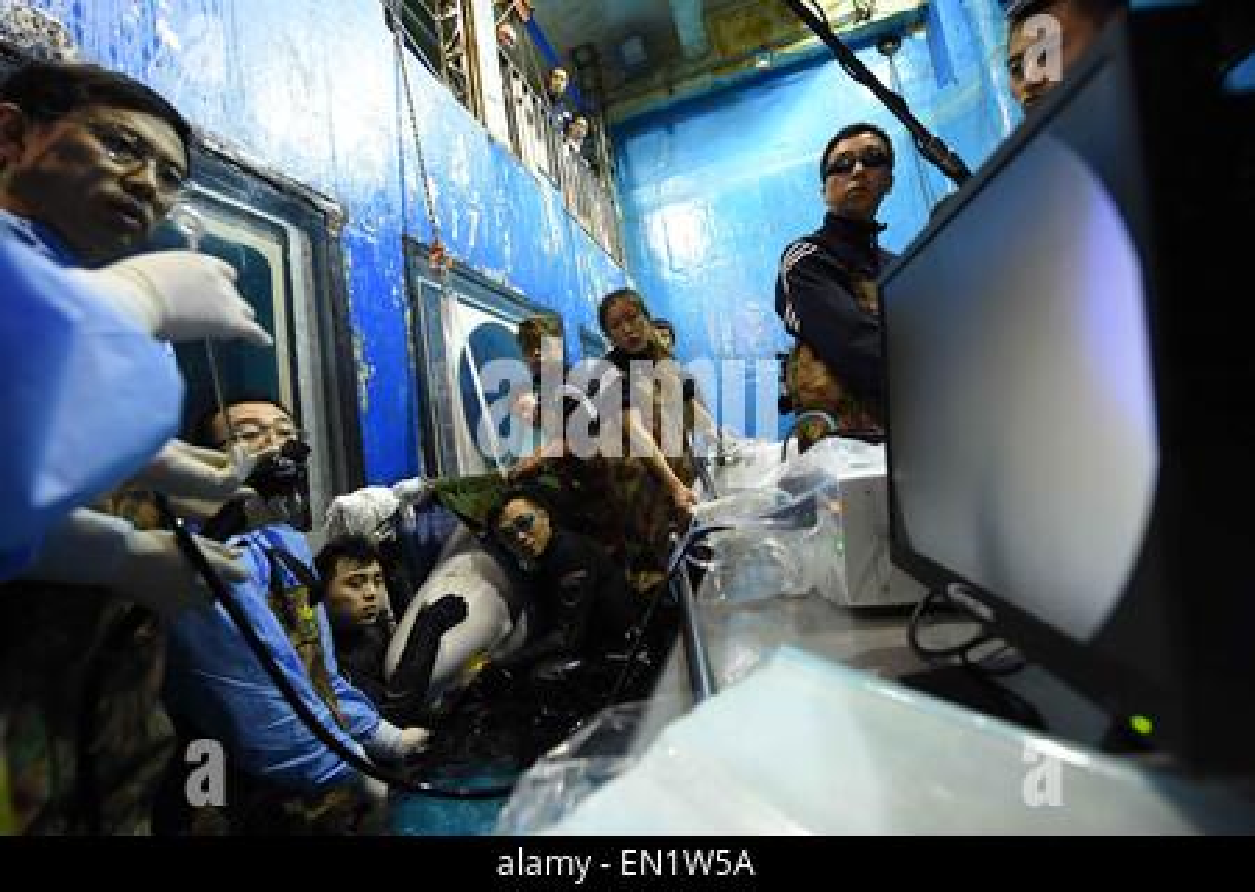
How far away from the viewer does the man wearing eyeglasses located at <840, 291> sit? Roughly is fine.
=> about 1.6 metres
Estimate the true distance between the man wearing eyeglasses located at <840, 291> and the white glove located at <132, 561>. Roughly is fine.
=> about 1.4 metres
